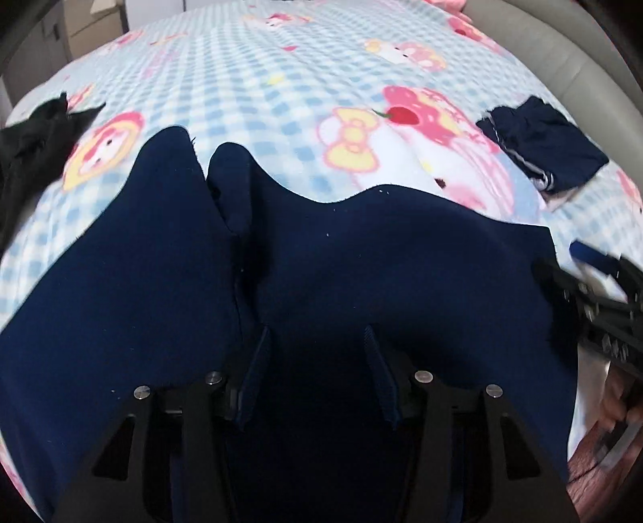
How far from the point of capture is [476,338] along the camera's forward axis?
3.83 inches

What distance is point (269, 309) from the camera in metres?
0.110

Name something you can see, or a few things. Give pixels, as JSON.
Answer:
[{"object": "padded grey headboard", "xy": [563, 56]}]

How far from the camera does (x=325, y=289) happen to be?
0.112m

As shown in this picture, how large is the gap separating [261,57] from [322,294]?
1.079 ft

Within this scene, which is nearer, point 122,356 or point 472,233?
point 122,356

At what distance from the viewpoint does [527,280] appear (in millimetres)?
107

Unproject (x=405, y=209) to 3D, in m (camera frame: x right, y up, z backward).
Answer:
(0.046, 0.030, -0.119)

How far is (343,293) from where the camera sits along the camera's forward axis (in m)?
0.111

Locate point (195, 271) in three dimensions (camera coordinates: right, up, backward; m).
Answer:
(-0.056, -0.002, -0.107)

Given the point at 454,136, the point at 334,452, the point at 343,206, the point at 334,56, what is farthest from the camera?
the point at 334,56

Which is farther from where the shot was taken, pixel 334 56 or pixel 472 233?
pixel 334 56

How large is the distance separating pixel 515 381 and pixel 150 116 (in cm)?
33.9

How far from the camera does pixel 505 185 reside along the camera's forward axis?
16.2 cm

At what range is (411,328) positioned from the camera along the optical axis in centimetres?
10.5

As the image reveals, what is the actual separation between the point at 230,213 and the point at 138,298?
0.210 ft

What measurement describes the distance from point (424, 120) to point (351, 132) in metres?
0.094

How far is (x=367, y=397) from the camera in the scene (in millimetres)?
94
